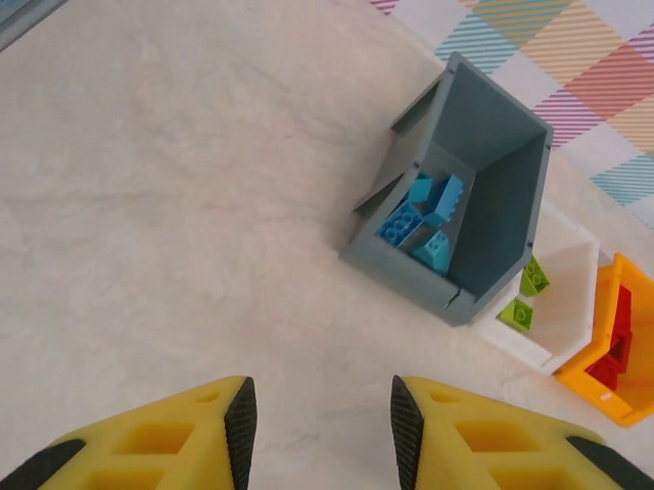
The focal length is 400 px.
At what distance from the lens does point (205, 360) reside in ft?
1.159

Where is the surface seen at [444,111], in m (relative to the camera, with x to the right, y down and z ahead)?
(0.151, -0.166, 0.492)

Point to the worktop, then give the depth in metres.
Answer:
(154,203), 0.376 metres

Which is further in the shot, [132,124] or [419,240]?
[419,240]

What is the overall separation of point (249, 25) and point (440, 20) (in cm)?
27.4

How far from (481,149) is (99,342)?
1.576 ft

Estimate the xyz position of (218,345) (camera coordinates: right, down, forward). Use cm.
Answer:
(-9.3, 9.0, 36.1)

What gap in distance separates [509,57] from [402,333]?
42.9 centimetres

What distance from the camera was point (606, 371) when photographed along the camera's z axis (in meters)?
0.503

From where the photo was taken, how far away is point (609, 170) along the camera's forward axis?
25.82 inches

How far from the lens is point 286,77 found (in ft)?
1.574

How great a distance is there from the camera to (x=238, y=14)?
0.479m

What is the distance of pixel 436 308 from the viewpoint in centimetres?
41.5

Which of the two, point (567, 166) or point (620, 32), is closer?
point (620, 32)

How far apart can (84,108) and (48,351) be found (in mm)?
222

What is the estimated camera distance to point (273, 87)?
0.468m

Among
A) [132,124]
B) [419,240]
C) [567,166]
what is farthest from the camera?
[567,166]

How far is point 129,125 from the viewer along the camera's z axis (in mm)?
388
